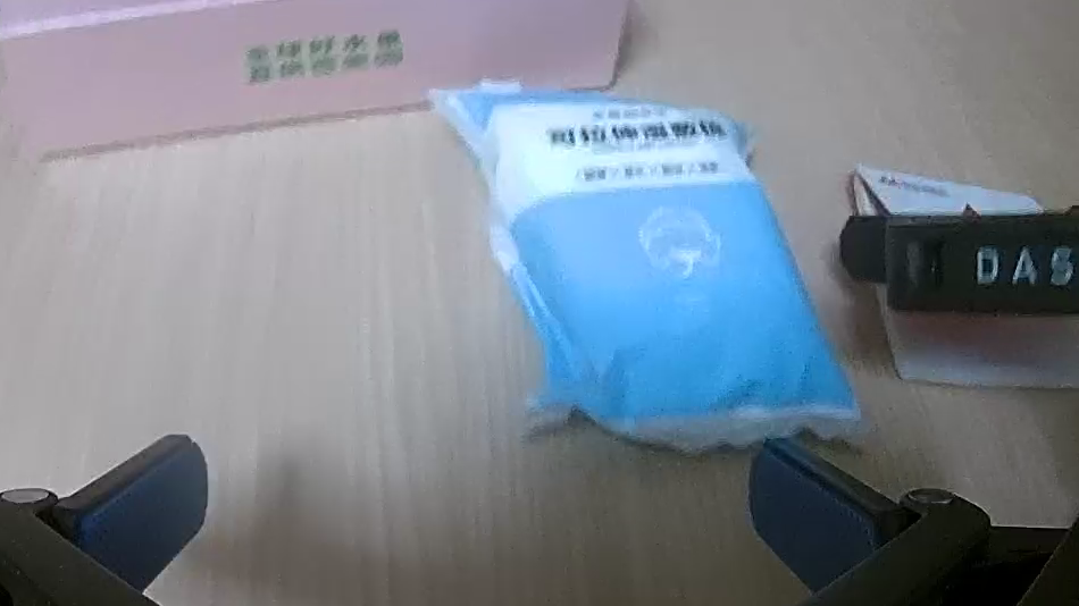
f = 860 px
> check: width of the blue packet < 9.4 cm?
Yes
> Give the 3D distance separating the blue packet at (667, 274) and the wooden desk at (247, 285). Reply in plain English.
The segment joining the blue packet and the wooden desk has a length of 11.4 cm.
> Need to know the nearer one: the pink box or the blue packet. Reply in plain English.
Out of the pink box and the blue packet, closest to the camera is the blue packet.
